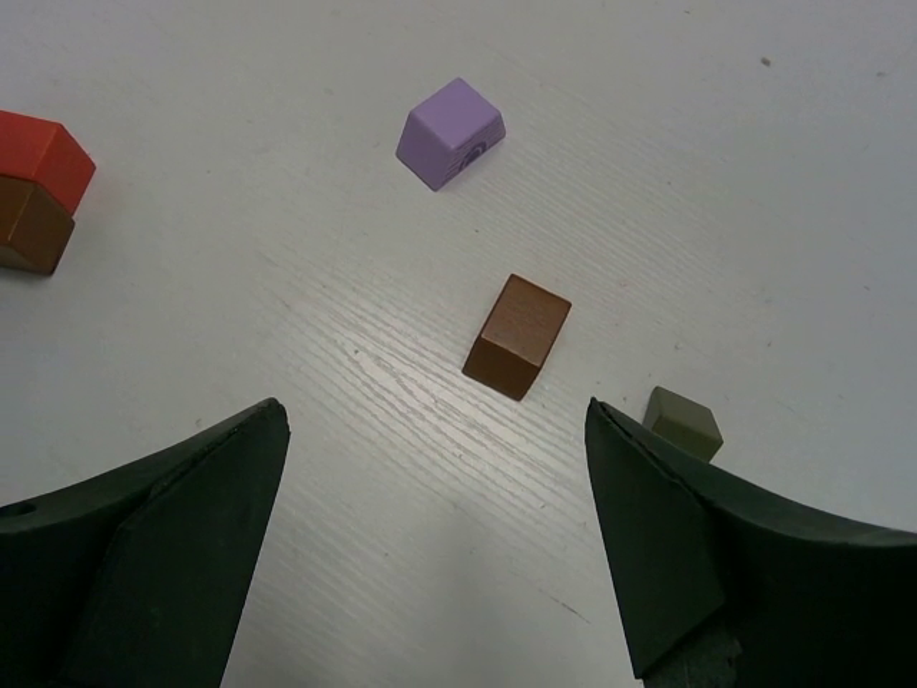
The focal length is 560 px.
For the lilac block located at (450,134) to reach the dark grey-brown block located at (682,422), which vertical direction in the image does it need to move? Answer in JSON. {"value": "down"}
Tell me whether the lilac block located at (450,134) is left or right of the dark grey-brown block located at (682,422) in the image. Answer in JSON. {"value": "left"}
